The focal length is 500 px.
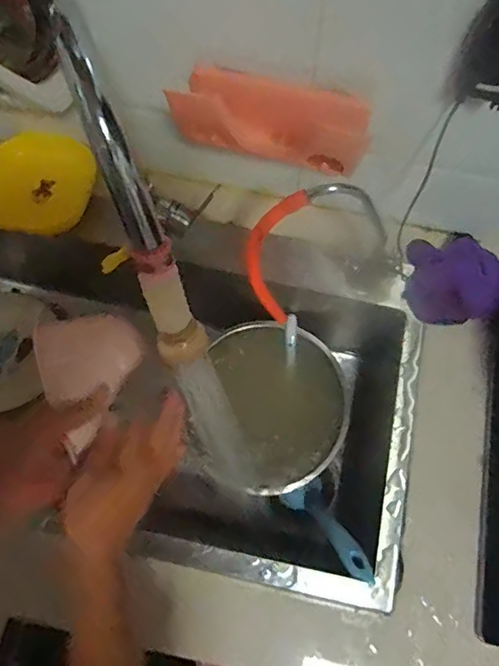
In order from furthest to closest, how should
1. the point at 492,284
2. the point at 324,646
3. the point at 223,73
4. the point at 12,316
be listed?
the point at 12,316 → the point at 492,284 → the point at 324,646 → the point at 223,73

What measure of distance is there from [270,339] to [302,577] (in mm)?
309

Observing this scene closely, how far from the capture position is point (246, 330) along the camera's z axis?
731mm

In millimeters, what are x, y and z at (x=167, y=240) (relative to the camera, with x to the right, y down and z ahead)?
(-57, -65, 348)

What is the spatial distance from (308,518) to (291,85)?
55.8 centimetres

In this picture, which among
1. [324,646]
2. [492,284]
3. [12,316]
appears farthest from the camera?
[12,316]

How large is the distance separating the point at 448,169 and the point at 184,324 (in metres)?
0.42

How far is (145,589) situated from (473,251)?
0.51 m

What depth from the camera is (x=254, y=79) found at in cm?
47.6

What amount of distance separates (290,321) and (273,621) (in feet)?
1.21

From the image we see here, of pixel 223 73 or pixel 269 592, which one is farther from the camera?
pixel 269 592

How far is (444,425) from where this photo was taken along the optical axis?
622 millimetres

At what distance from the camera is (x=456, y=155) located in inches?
23.08

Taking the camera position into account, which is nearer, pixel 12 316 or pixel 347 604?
pixel 347 604

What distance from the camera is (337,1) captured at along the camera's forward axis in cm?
39.9

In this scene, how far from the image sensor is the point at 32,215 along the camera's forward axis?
0.66 m

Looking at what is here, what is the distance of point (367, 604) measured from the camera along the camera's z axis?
530mm

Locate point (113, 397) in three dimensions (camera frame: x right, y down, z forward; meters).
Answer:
(-0.126, 0.058, 0.480)

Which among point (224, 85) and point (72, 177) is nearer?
point (224, 85)

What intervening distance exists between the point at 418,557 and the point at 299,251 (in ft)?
1.29

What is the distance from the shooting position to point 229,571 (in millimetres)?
546

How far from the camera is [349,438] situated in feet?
2.48

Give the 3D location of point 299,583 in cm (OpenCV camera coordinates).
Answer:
(5.3, 25.8, 53.7)
